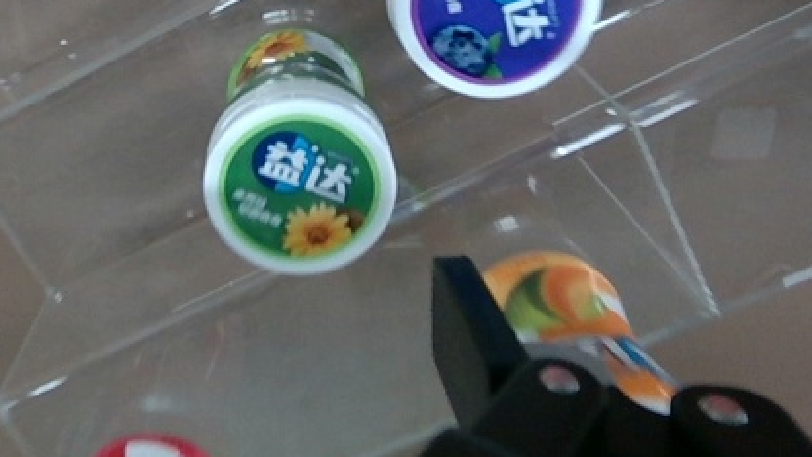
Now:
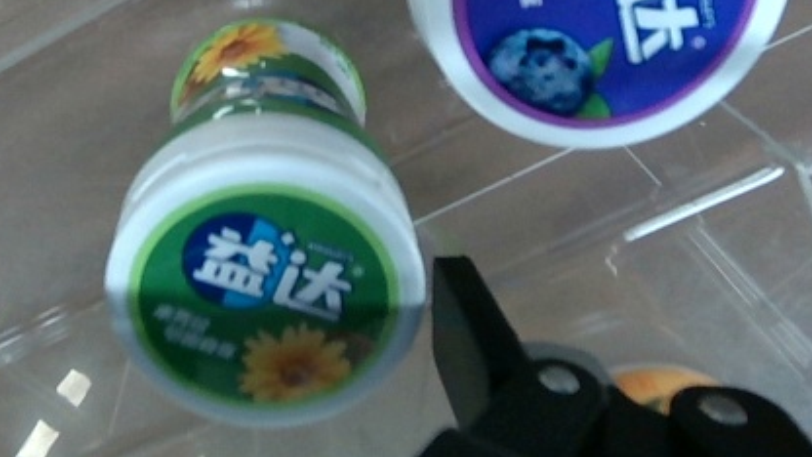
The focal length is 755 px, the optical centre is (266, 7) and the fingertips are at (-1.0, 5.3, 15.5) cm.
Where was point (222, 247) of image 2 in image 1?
[275, 153]
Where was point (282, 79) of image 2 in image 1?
[309, 63]
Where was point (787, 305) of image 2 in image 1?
[634, 212]
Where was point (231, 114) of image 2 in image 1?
[276, 80]
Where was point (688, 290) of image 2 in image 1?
[571, 204]
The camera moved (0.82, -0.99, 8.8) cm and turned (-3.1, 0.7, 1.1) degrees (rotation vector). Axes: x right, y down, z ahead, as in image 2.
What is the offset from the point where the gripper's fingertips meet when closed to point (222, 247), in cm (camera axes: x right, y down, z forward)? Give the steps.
Match in image 1: (275, 153)
Lens distortion: small
With the camera's turn undone = (275, 153) rotated by (3.1, -0.7, -1.1) degrees = (268, 111)
Parallax in y = 111 − 247 = -136 px
Pixels from centre = 111 − 7 = 104 px
Depth = (focal length × move down − pixels from centre × move ahead) ÷ parallax = (755 × (-0.99) − 104 × 8.8) ÷ (-136) = (-747.45 − 915.2) ÷ (-136) = -1662.65 ÷ (-136) = 12.2 cm
Right of the camera = (x − centre x) × depth ÷ focal length = (222 − 266) × 12.2 ÷ 755 = -0.7 cm
Down from the camera = (y − centre y) × depth ÷ focal length = (247 − 7) × 12.2 ÷ 755 = 3.9 cm
Offset = (right, down, depth) − fingertips = (-0.7, 3.9, 12.2) − (-1.0, 5.3, 15.5) = (0.3, -1.4, -3.3) cm
If I closed now, would that point be between the fingertips? no
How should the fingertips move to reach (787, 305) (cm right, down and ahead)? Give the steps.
Match in image 1: (634, 212)
Lens distortion: small
With the camera's turn undone = (634, 212) rotated by (3.1, -0.7, -1.1) degrees = (621, 161)
Parallax in x = 621 − 787 = -166 px
Pixels from centre = 621 − 266 = 355 px
Depth = (focal length × move right − pixels from centre × move ahead) ÷ parallax = (755 × 0.82 − 355 × 8.8) ÷ (-166) = (619.1 − 3124) ÷ (-166) = -2504.9 ÷ (-166) = 15.1 cm
Right of the camera ≈ 10.6 cm
Down from the camera ≈ 6.1 cm
Offset = (right, down, depth) − fingertips = (10.6, 6.1, 15.1) − (-1.0, 5.3, 15.5) = (11.6, 0.8, -0.4) cm
If I closed now, would that point be between the fingertips? no
